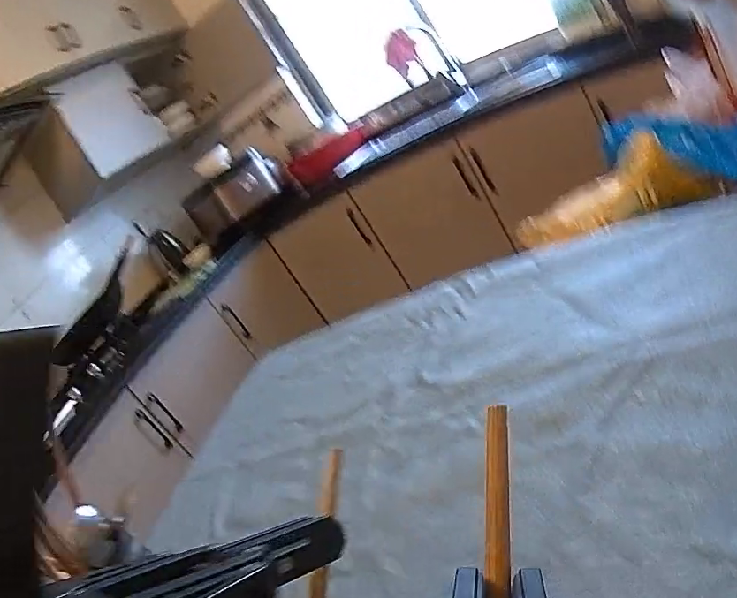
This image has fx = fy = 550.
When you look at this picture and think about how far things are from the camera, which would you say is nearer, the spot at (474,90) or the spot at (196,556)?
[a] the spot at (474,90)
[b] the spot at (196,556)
b

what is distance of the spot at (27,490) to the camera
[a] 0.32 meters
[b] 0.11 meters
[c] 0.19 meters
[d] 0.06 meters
b

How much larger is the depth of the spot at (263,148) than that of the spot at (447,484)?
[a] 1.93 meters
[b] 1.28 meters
a

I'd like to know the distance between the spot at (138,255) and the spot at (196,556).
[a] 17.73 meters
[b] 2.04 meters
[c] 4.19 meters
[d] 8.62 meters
b

